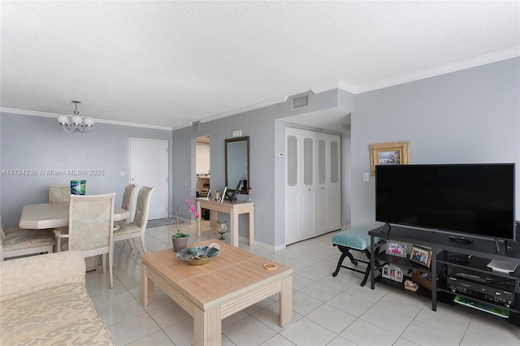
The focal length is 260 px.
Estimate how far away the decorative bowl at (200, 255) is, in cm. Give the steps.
Edge pixels: (176, 256), (219, 251)
True span across the line of sight ≈ 38.1 cm
Span in the image = √((219 − 176)² + (256 − 251)²) = 43 px
Depth = focal length × true span ÷ span in the image = 260 × 38.1 ÷ 43 = 230.4 cm
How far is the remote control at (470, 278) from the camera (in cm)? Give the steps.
Edge pixels: (455, 273), (486, 281)
True span across the line of sight ≈ 27.5 cm
Span in the image = √((486 − 455)² + (281 − 273)²) = 32 px
Depth = focal length × true span ÷ span in the image = 260 × 27.5 ÷ 32 = 223.4 cm
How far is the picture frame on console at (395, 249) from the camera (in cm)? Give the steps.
Edge pixels: (386, 249), (406, 249)
True span across the line of sight ≈ 22.4 cm
Span in the image = 406 − 386 = 20 px
Depth = focal length × true span ÷ span in the image = 260 × 22.4 ÷ 20 = 291.2 cm
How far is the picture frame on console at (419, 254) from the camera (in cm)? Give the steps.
Edge pixels: (410, 253), (431, 259)
True span across the line of sight ≈ 22.0 cm
Span in the image = √((431 − 410)² + (259 − 253)²) = 22 px
Depth = focal length × true span ÷ span in the image = 260 × 22.0 ÷ 22 = 260.0 cm
